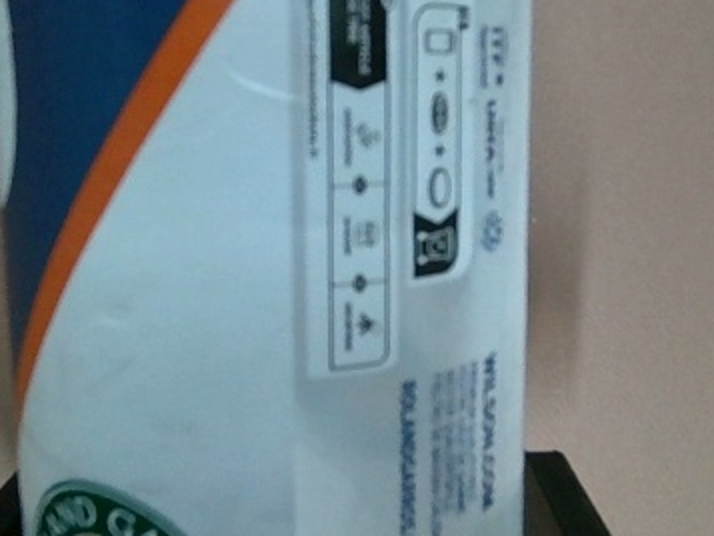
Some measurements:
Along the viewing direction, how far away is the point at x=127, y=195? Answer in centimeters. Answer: 9.0 centimeters
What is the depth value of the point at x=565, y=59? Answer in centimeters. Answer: 15.5 centimeters
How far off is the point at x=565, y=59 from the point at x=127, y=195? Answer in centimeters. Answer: 10.1 centimeters
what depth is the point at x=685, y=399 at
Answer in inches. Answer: 6.8 inches
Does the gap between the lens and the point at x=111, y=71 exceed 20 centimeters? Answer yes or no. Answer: No
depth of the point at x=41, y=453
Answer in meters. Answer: 0.103 meters
